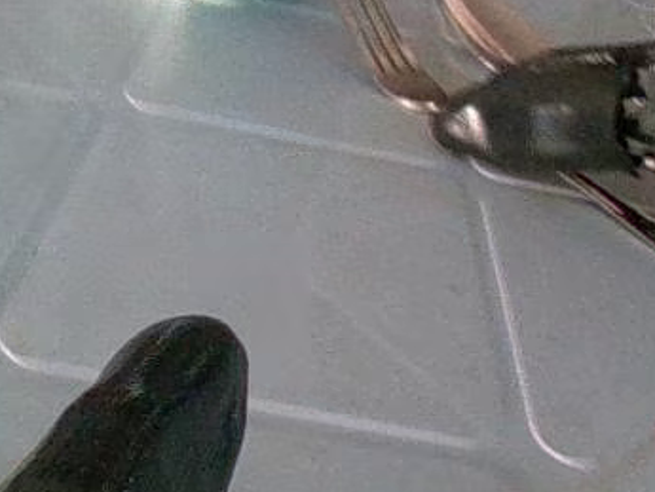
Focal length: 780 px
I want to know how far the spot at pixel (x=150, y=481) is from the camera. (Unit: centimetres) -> 7 centimetres
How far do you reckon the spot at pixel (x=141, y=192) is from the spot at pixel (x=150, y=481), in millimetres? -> 144 millimetres
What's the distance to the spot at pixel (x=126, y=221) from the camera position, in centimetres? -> 20 centimetres
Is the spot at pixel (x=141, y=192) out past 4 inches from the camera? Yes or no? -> yes
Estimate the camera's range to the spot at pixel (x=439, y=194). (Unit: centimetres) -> 22 centimetres
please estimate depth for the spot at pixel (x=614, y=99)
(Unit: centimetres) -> 20 centimetres
